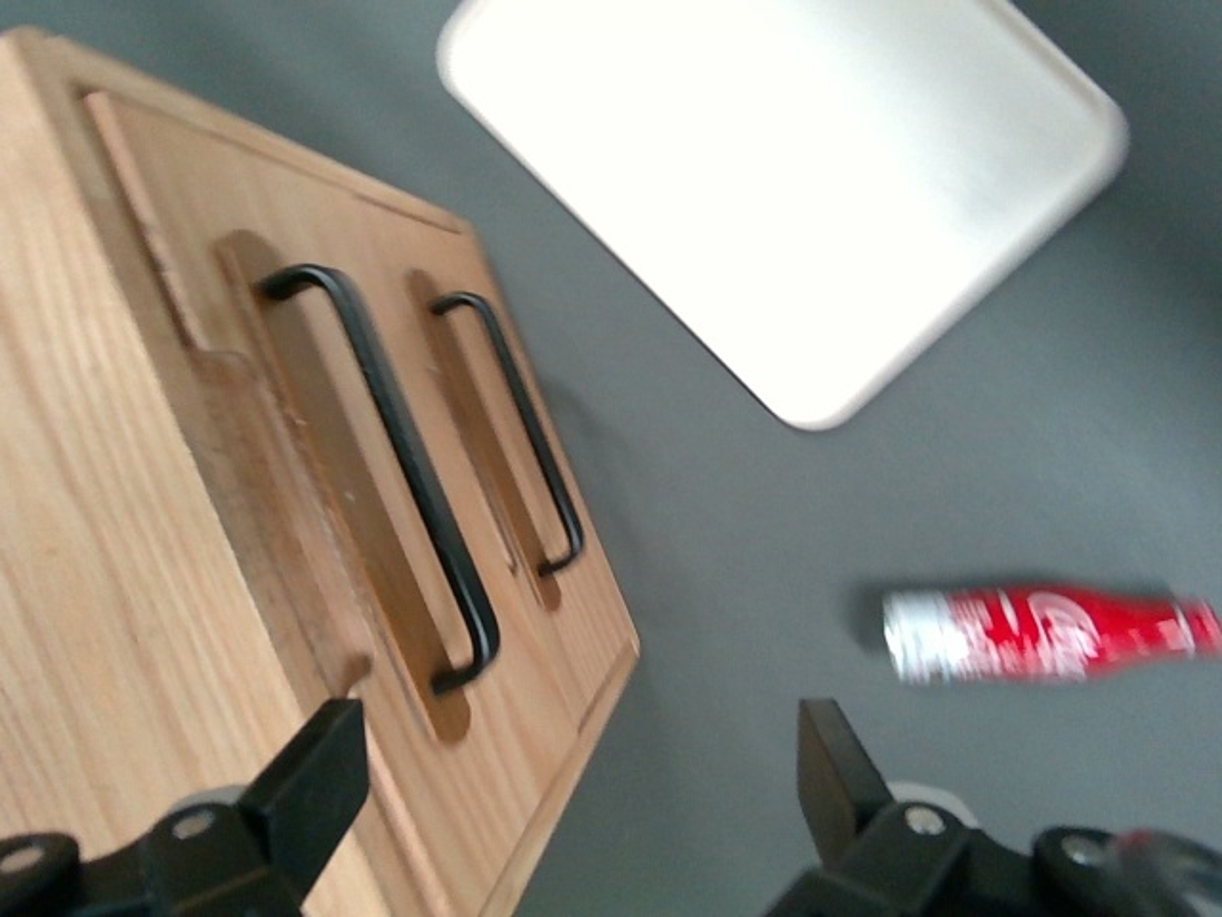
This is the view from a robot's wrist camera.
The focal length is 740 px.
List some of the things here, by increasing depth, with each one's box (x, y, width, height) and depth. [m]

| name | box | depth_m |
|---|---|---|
| wooden cabinet | [0, 31, 638, 884] | 0.254 |
| red bottle | [884, 586, 338, 98] | 0.451 |
| white tray | [439, 0, 688, 428] | 0.480 |

